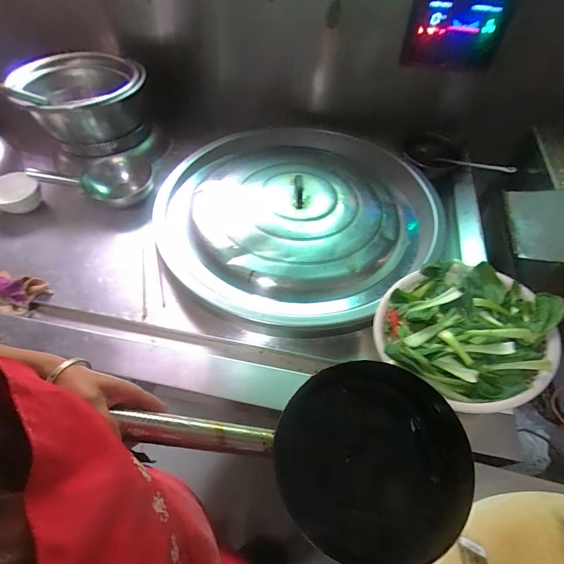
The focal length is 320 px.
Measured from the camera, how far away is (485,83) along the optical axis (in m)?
1.147

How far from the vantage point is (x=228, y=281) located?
0.755m

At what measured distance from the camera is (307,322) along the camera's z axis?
68.1cm

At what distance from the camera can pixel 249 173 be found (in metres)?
1.014

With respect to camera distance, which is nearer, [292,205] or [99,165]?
[292,205]

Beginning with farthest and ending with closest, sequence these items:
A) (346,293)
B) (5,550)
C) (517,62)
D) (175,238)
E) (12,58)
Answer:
1. (12,58)
2. (517,62)
3. (175,238)
4. (346,293)
5. (5,550)

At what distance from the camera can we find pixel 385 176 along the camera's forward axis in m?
1.017

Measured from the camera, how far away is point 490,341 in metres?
0.553

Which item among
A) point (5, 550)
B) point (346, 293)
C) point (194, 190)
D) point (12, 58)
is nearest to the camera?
point (5, 550)

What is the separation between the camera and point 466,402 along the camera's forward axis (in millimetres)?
524

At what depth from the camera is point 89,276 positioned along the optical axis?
0.828m

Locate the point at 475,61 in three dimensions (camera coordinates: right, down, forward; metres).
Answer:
(0.642, -0.722, 1.092)

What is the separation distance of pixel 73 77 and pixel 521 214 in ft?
4.150

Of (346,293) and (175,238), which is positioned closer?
(346,293)

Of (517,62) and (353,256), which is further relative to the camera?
(517,62)

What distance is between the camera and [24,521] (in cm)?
15.6

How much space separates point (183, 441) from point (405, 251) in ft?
2.387

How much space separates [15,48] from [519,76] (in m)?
1.732

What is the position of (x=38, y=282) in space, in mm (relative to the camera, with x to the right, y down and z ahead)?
(-587, 7, 792)

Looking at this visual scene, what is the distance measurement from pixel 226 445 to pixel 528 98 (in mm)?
1455

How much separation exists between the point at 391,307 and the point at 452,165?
0.638 m

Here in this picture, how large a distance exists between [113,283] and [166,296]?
0.157m

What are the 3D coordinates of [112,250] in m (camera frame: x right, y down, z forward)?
(-0.443, -0.077, 0.861)
